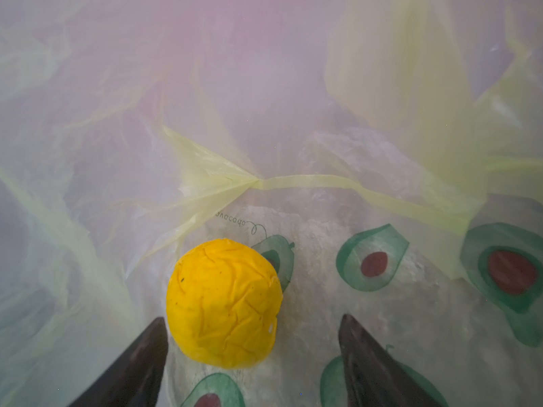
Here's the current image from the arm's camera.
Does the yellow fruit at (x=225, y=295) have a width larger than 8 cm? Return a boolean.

false

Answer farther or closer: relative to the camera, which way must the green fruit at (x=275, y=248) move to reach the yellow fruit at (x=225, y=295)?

closer

